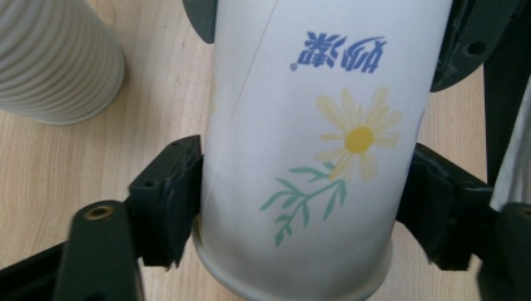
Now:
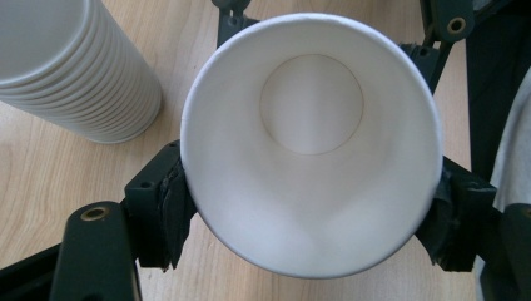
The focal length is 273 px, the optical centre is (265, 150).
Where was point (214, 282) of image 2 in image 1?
[202, 283]
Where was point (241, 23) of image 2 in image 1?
moved
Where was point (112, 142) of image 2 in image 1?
[65, 122]
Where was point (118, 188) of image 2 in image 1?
[77, 179]
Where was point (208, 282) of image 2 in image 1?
[195, 283]
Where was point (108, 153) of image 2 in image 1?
[62, 136]
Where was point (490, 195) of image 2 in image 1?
on the gripper
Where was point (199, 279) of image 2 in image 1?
[184, 280]
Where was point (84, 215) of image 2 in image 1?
on the gripper
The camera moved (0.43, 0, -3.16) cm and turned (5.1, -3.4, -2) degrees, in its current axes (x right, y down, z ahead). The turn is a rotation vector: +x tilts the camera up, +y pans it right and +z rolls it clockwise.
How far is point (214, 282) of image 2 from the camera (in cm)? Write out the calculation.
Same point in image 1: (202, 283)
Lens distortion: small
Without the rotation = (202, 283) rotated by (-5.1, 3.4, 2) degrees = (211, 310)
Disparity in y = 310 - 282 = 28 px
Pixels from centre = 310 - 150 = 160 px
Depth = (focal length × move down - pixels from centre × move ahead) / disparity = (273 × 0 - 160 × (-3.16)) / 28 = (0 - (-505.6)) / 28 = 505.6 / 28 = 18.1 cm
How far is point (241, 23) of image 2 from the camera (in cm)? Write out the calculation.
Same point in image 1: it moved, so can't triangulate
Depth ≈ 8.8 cm
